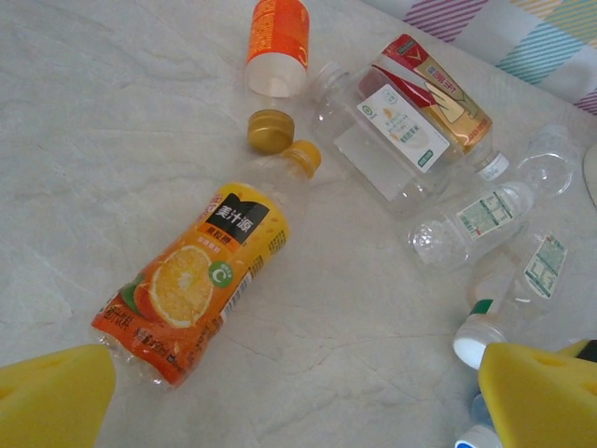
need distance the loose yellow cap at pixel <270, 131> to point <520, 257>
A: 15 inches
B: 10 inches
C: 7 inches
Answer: B
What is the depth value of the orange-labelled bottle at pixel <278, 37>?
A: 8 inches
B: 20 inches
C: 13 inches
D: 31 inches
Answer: C
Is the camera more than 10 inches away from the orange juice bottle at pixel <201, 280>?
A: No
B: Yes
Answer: A
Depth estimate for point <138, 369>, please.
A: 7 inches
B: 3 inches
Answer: A
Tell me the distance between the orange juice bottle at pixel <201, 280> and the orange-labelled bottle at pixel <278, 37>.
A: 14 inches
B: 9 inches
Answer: B
